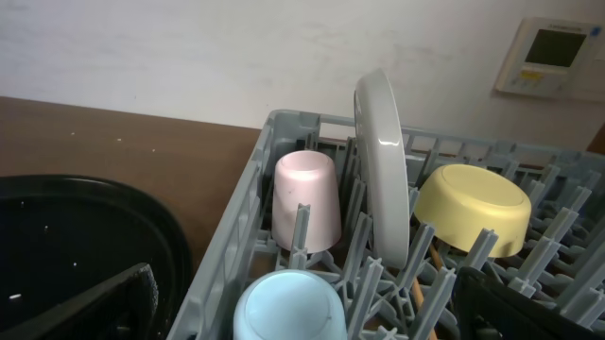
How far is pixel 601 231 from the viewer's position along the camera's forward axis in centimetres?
32.3

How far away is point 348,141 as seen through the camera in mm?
442

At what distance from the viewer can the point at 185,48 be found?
0.554 m

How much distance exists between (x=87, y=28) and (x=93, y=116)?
0.513 ft

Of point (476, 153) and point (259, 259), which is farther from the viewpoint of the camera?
point (476, 153)

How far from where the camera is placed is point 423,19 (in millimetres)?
513

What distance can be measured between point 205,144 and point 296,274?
1.338ft

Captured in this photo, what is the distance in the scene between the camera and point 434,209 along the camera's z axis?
1.035 ft

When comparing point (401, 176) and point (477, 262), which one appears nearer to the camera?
point (401, 176)

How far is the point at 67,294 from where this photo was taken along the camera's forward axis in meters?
0.258

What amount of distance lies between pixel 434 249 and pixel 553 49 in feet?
1.454

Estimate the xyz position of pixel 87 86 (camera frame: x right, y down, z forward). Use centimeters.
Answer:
(-41.6, -16.3, 59.6)

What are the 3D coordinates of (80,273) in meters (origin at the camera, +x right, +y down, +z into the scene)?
(-0.200, 0.095, 0.277)

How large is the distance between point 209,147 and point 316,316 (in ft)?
1.373

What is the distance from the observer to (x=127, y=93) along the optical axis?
598 millimetres

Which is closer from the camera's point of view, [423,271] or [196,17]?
[423,271]

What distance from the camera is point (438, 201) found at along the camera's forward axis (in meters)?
0.311

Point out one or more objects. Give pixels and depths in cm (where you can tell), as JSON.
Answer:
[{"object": "blue cup", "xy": [288, 307], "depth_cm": 15.8}, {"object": "rack wall", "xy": [232, 255]}]
